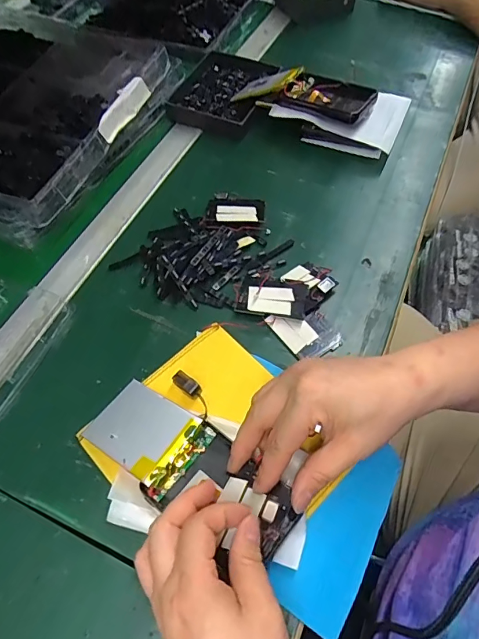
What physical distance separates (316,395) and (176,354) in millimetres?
158

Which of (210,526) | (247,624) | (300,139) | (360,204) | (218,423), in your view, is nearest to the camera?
(247,624)

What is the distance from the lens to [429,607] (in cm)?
29.1

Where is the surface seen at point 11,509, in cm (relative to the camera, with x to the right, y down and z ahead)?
(-17.2, 14.4, 32.4)

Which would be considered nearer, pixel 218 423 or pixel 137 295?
pixel 218 423

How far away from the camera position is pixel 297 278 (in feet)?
1.393

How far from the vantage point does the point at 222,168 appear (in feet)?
1.720

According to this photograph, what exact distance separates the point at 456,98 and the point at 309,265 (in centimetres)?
37.3

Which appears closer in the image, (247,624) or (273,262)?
(247,624)

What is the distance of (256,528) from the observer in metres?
0.275

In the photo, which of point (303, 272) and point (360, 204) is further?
point (360, 204)

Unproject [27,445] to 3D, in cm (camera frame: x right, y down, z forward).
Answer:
(-17.2, 10.2, 34.7)

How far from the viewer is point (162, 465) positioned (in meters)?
0.313

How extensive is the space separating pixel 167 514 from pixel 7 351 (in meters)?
0.224

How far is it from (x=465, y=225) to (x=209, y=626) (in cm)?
75.2

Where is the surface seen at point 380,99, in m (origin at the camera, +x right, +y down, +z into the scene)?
(0.173, -0.270, 0.526)

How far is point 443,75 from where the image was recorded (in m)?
0.622

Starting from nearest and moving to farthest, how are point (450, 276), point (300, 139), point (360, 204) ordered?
1. point (360, 204)
2. point (300, 139)
3. point (450, 276)

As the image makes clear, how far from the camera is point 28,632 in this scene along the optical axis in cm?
28.7

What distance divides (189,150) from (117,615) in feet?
1.604

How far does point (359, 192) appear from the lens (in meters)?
0.502

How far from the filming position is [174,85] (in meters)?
0.588

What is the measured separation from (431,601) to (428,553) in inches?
2.06
